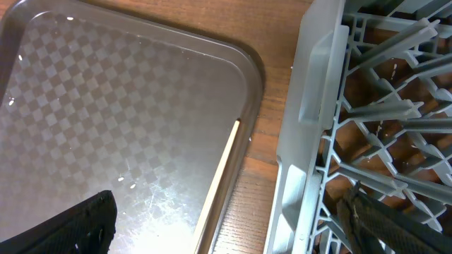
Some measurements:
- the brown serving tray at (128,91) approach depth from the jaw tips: 6.8 inches.
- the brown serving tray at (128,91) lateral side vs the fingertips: Left.
